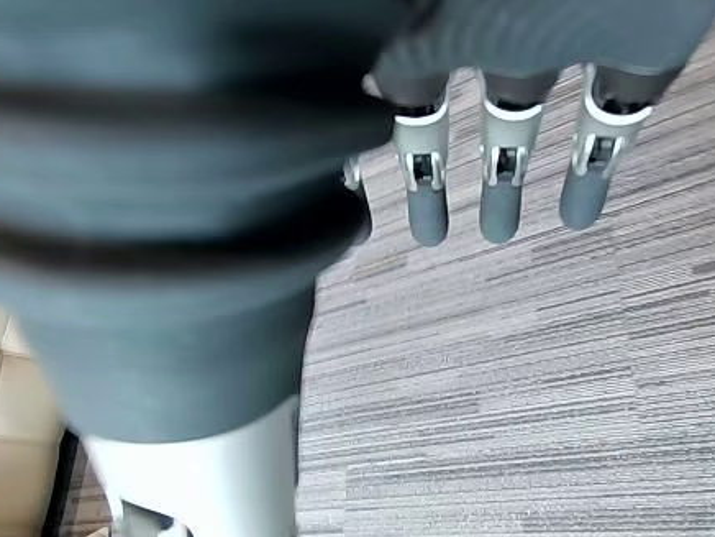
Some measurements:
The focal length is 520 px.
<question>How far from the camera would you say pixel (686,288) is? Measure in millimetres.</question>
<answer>609 mm.</answer>
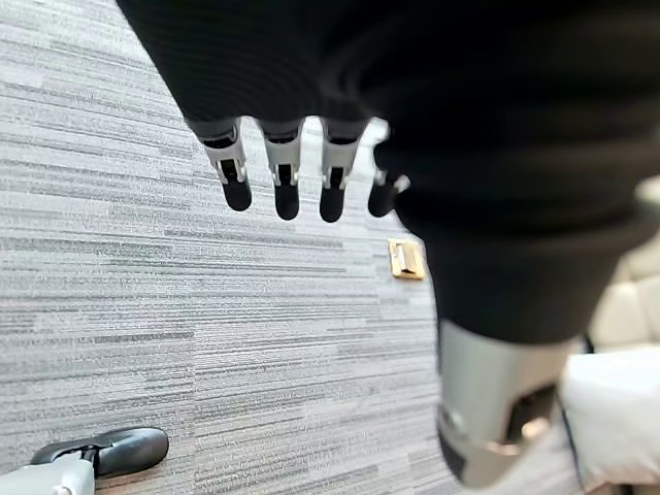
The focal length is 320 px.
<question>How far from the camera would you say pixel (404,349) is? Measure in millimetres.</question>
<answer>849 mm.</answer>
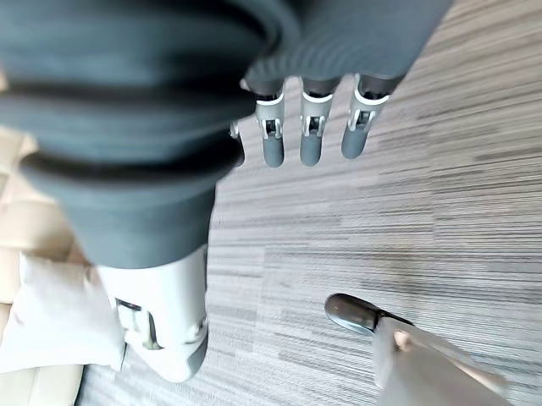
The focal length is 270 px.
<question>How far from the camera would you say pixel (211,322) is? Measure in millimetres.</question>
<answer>885 mm.</answer>
